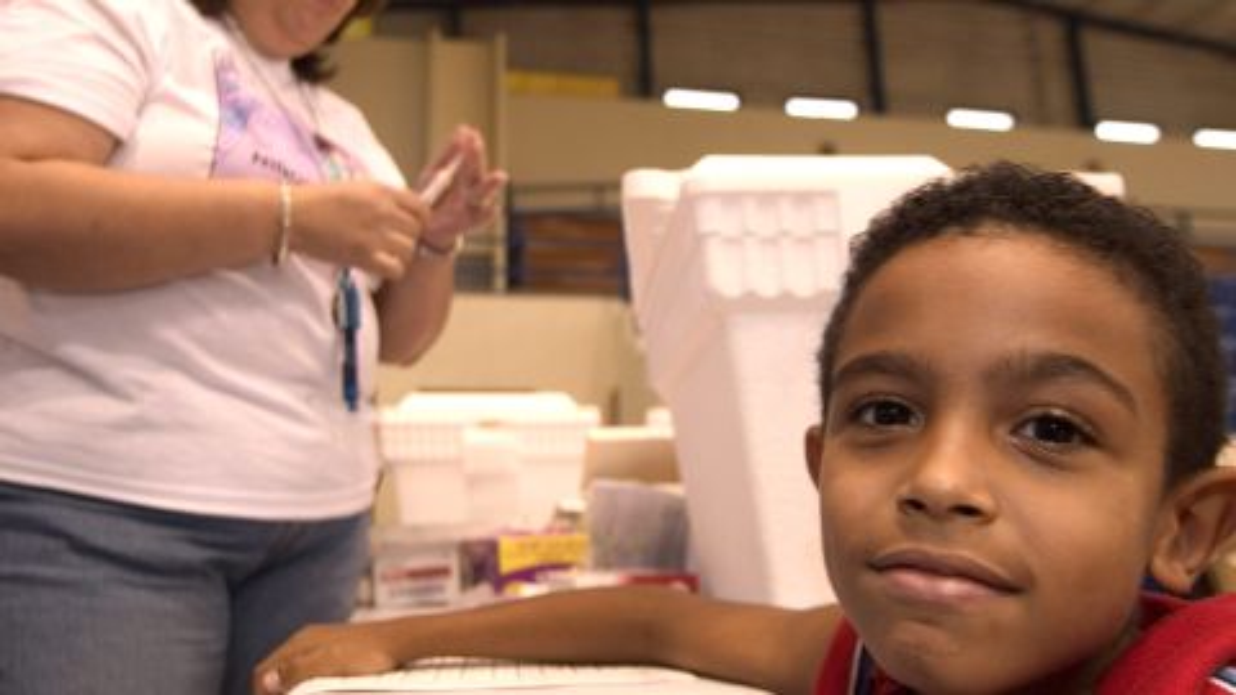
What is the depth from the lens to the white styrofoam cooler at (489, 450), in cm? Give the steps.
Edges: (379, 420), (601, 420)
Real size parallel to the image plane ≈ 37.8 cm
Size in the image = 601 - 379 = 222 px
Focal length ≈ 1010 px
Distance from the camera = focal length · real size / size in the image = 1010 · 37.8 / 222 = 172.0 cm
